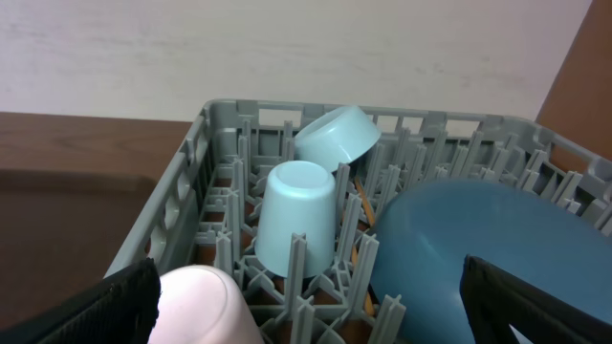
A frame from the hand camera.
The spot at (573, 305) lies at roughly 17.8 cm from the camera.
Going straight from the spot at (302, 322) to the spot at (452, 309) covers 9.0 cm.
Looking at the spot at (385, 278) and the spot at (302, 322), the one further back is the spot at (385, 278).
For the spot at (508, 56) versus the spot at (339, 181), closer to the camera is the spot at (339, 181).
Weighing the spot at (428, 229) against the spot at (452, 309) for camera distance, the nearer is the spot at (452, 309).
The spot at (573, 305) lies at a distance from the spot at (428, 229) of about 8.7 cm.
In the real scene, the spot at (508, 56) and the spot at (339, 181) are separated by 47.9 cm, point to point.
